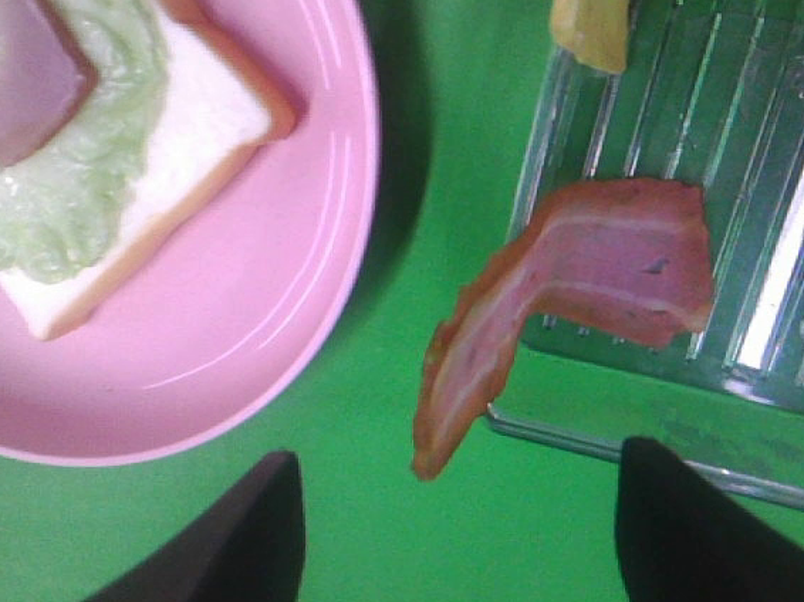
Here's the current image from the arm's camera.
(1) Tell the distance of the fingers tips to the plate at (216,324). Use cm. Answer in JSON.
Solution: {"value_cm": 13.8}
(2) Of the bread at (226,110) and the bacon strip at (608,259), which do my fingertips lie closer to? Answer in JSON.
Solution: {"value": "bacon strip"}
